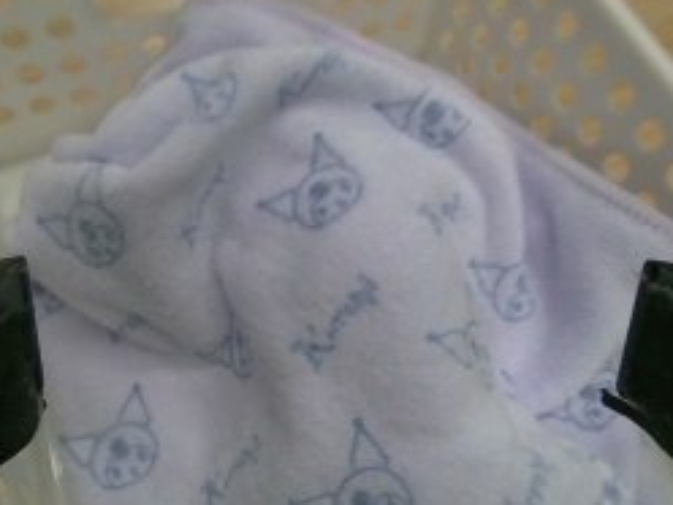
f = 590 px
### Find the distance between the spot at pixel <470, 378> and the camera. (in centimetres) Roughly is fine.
Approximately 14 centimetres.

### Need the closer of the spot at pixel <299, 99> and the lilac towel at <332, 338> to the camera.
The lilac towel at <332, 338>.

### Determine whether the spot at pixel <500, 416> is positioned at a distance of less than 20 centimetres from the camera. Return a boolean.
True

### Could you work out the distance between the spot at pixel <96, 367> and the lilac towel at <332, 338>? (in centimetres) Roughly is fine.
Approximately 8 centimetres.

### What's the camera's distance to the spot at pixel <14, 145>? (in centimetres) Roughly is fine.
Approximately 22 centimetres.

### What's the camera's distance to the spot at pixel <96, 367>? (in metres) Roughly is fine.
Approximately 0.17 metres.

